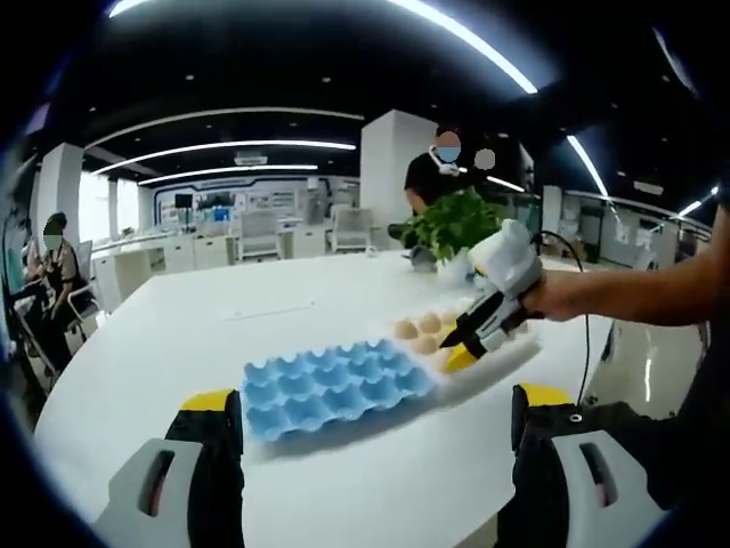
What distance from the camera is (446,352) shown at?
367mm

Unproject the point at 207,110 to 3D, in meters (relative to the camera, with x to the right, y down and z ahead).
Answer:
(-2.554, -2.585, 2.368)

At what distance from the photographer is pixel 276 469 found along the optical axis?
0.592 ft

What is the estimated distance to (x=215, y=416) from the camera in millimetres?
69

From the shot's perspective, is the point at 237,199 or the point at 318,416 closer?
the point at 318,416

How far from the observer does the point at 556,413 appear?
0.06m

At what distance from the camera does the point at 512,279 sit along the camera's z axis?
0.24m

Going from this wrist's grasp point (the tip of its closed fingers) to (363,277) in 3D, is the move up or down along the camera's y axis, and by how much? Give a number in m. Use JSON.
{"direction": "up", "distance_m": 0.051}

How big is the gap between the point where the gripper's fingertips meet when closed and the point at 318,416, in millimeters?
173

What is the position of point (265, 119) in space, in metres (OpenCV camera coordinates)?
(-1.881, -2.773, 3.251)

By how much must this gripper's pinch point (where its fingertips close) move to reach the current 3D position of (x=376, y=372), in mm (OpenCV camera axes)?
(8, 83, 201)

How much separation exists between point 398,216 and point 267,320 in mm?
3161

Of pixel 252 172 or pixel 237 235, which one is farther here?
pixel 252 172

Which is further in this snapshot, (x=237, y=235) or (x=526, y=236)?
(x=237, y=235)

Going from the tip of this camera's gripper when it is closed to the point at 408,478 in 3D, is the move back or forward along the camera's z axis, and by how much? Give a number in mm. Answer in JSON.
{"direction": "forward", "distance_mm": 58}

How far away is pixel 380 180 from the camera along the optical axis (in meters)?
3.54

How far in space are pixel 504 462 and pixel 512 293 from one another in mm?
202

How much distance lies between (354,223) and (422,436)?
9.580 feet

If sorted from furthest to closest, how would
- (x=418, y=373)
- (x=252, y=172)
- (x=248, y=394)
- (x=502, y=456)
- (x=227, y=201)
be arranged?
(x=252, y=172), (x=227, y=201), (x=418, y=373), (x=248, y=394), (x=502, y=456)

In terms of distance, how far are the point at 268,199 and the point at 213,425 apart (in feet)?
21.97

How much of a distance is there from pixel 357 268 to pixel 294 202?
5.79 m

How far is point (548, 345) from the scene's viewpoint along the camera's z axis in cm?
41.2

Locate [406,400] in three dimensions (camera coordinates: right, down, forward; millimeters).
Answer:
(42, 152, 274)

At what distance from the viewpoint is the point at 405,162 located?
10.770 feet

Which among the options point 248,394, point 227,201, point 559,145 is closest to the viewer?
point 248,394

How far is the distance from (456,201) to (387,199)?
111.64 inches

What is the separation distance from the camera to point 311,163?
18.879ft
